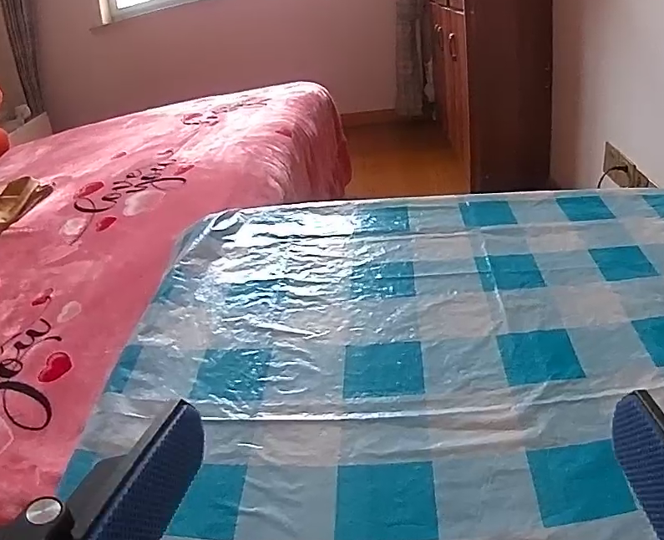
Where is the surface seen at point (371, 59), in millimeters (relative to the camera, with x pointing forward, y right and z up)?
(2595, 188, 1130)

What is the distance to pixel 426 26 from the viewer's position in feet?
7.730

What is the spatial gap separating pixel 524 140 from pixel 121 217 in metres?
1.388

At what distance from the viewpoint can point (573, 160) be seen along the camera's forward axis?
1493 millimetres

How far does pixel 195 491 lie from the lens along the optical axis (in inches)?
11.32

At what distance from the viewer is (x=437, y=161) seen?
7.139 feet

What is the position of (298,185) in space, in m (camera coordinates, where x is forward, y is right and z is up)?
(1.198, -0.081, 0.197)

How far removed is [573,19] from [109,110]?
2.556 m

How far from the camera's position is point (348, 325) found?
405 mm

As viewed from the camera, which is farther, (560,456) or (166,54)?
(166,54)

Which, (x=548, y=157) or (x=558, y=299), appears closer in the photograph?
(x=558, y=299)

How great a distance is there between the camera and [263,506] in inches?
10.84

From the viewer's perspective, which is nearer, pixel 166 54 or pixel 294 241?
pixel 294 241

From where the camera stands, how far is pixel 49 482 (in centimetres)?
41.0

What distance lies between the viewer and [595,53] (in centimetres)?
118.3

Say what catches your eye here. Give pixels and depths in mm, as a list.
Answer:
- blue-and-white checked plastic cloth [456, 379]: 339 mm
- pink fleece bed [96, 231]: 910 mm
- crumpled gold foil wrapper [2, 213]: 1067 mm

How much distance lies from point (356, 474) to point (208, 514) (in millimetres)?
92

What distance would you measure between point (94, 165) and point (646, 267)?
4.436ft
